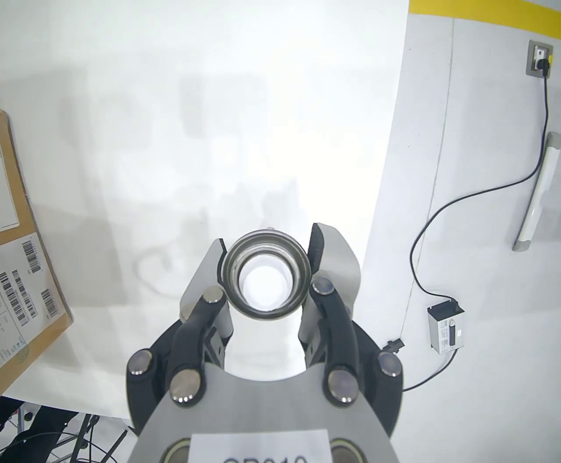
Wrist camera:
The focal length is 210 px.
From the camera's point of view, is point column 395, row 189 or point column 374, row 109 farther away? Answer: point column 395, row 189
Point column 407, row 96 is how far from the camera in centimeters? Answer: 64.6
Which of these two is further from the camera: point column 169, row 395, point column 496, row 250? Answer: point column 496, row 250
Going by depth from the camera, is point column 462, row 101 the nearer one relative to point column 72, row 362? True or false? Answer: False
